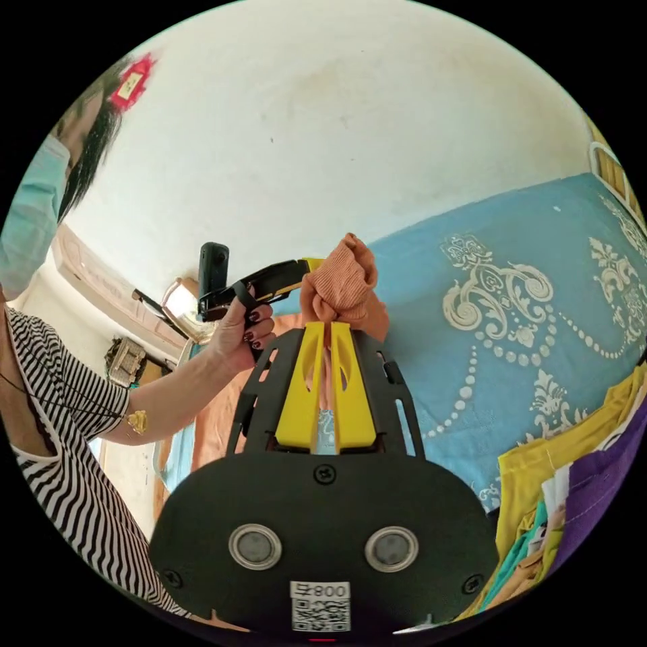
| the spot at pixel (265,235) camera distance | 61.4 cm |
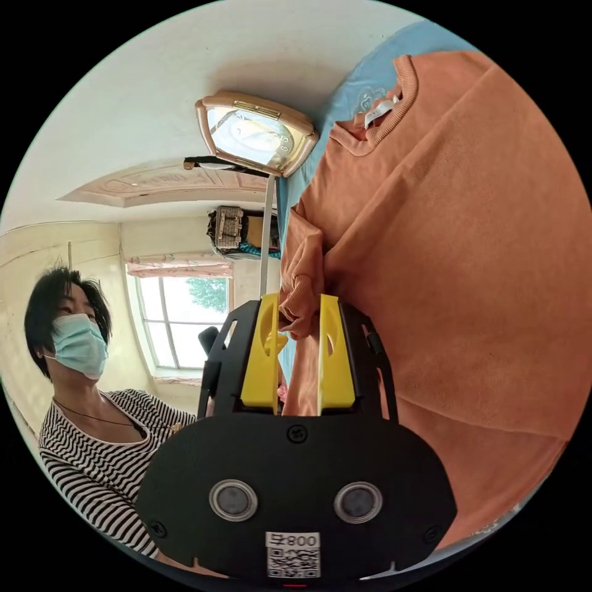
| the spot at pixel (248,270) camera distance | 300.3 cm |
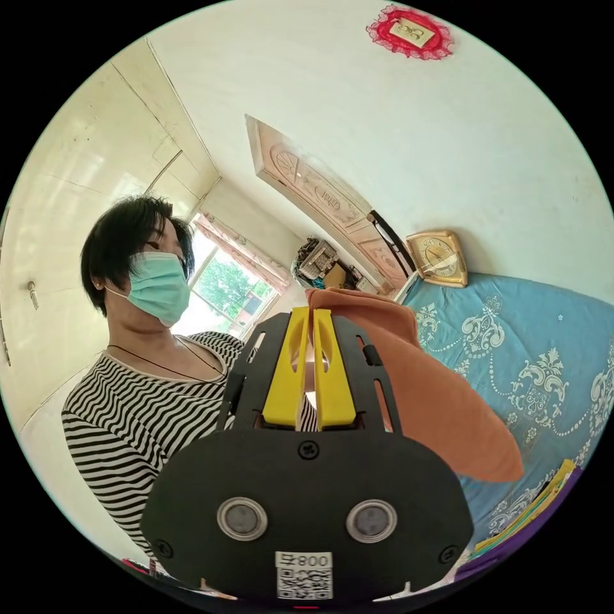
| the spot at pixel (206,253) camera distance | 316.0 cm |
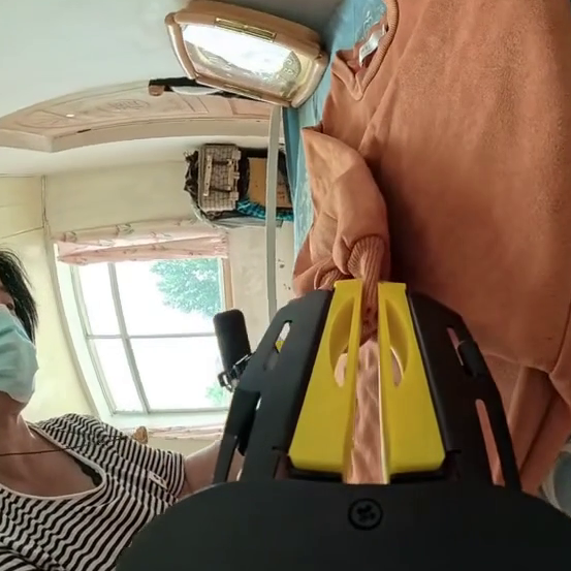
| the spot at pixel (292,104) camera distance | 79.1 cm |
